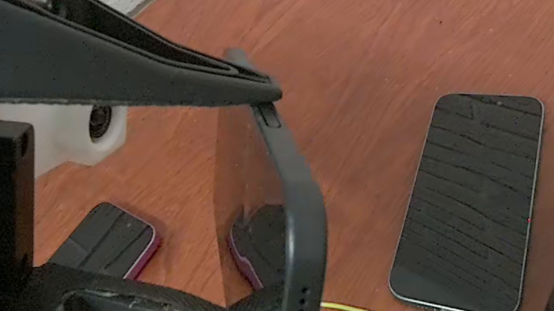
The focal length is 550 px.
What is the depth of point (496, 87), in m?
0.381
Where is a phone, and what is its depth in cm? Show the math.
Position in the image: (460, 258)
Edges: (408, 207), (530, 223)
Span in the image = √((530 − 408)² + (223 − 207)²) = 123 px
Actual span ≈ 6.8 cm
Depth = focal length × actual span / span in the image = 550 × 6.8 / 123 = 30.4 cm
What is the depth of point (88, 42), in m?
0.112
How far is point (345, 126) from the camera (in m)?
0.397
